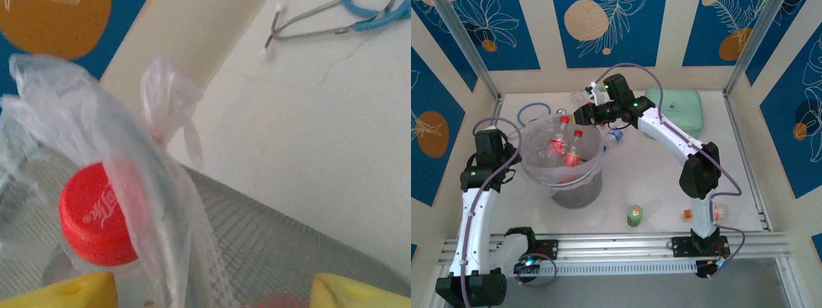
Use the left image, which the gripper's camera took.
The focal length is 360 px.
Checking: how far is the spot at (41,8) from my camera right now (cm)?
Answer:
47.9 cm
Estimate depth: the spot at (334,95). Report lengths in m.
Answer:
0.400 m
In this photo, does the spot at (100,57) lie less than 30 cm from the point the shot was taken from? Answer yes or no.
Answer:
no
